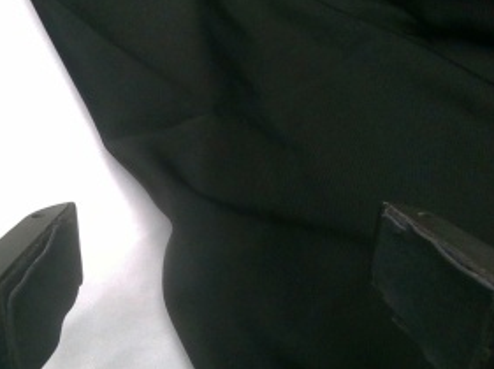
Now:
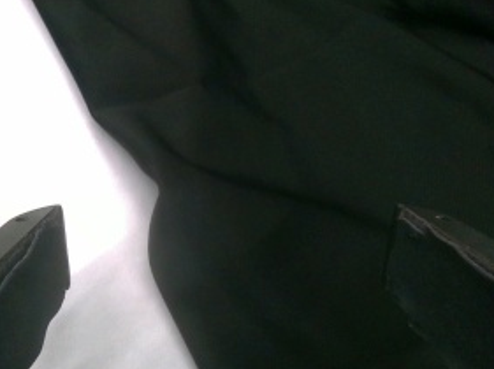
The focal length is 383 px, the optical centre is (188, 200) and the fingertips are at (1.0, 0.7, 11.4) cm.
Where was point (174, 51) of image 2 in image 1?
[185, 79]
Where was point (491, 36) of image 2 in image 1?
out of view
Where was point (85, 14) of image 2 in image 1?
[96, 43]
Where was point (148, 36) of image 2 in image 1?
[159, 63]
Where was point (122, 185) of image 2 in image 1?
[136, 219]
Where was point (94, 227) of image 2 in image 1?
[107, 258]
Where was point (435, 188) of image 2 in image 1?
[456, 212]
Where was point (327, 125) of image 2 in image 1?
[342, 147]
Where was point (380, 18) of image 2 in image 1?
[397, 34]
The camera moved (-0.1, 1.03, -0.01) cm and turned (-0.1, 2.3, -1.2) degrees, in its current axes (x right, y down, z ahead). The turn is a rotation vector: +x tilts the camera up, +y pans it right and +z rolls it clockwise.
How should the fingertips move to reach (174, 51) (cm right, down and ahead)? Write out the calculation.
In image 1: (185, 79)
Lens distortion: small
Corrected for the turn = (185, 79) rotated by (0.1, -2.3, 1.2) degrees = (172, 78)
Parallax in y = 78 − 51 = 27 px
Pixels from centre = 78 − 200 = -122 px
Depth = (focal length × move down − pixels from centre × move ahead) / parallax = (383 × 1.03 − (-122) × (-0.01)) / 27 = (394.49 − 1.22) / 27 = 393.27 / 27 = 14.6 cm
Right of the camera = (x − centre x) × depth / focal length = (174 − 188) × 14.6 / 383 = -0.5 cm
Down from the camera = (y − centre y) × depth / focal length = (51 − 200) × 14.6 / 383 = -5.7 cm
Offset = (right, down, depth) − fingertips = (-0.5, -5.7, 14.6) − (1.0, 0.7, 11.4) = (-1.5, -6.4, 3.2) cm
Is that point where the fingertips would close? no
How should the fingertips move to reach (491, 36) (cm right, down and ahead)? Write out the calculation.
In image 1: out of view, so can't triangulate
Estimated depth ≈ 17.2 cm
Right of the camera ≈ 13.8 cm
Down from the camera ≈ -7.5 cm
Offset = (right, down, depth) − fingertips = (13.8, -7.5, 17.2) − (1.0, 0.7, 11.4) = (12.8, -8.2, 5.8) cm
Is that point where the fingertips would close? no
